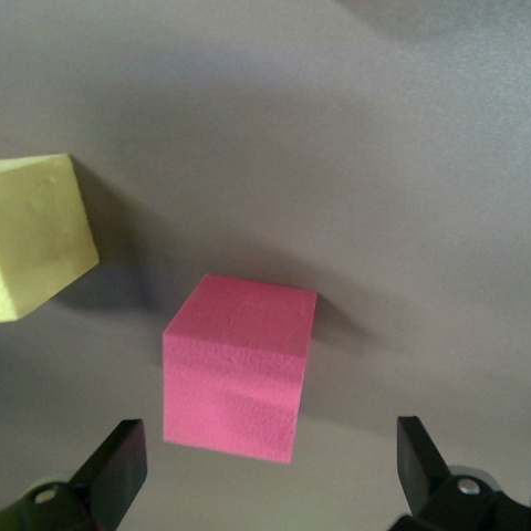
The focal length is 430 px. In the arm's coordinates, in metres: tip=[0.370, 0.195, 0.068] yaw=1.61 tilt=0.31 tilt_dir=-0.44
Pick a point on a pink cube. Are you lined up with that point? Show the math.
Pink cube: at (237, 340)
Going straight down, the gripper lands at: (279, 394)
Offset right in the image ≈ -0.018 m
Offset up in the image ≈ 0.022 m
Image right, in the arm's axes = (cos(yaw), sin(yaw)) = (cos(1.61), sin(1.61)) = (-0.039, 0.999)
Image up, in the arm's axes = (-sin(yaw), cos(yaw)) = (-0.999, -0.039)
Move = offset right × image right + offset up × image up = -0.018 × (-0.039, 0.999) + 0.022 × (-0.999, -0.039) = (-0.021, -0.019) m
Target = tip + move = (0.370, 0.195) + (-0.021, -0.019) = (0.349, 0.176) m
Distance to move = √((-0.021)² + (-0.019)²) = 0.028 m
Lined up (within 0.02 m)? 0.028 ≥ 0.02, so no
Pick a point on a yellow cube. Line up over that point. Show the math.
Yellow cube: at (18, 242)
Going straight down, the gripper lands at: (279, 394)
Offset right in the image ≈ -0.111 m
Offset up in the image ≈ 0.060 m
Image right, in the arm's axes = (cos(yaw), sin(yaw)) = (cos(1.61), sin(1.61)) = (-0.039, 0.999)
Image up, in the arm's axes = (-sin(yaw), cos(yaw)) = (-0.999, -0.039)
Move = offset right × image right + offset up × image up = -0.111 × (-0.039, 0.999) + 0.060 × (-0.999, -0.039) = (-0.056, -0.113) m
Target = tip + move = (0.370, 0.195) + (-0.056, -0.113) = (0.314, 0.082) m
Distance to move = √((-0.056)² + (-0.113)²) = 0.126 m
Lined up to begin with (within 0.02 m)? 0.126 ≥ 0.02, so no
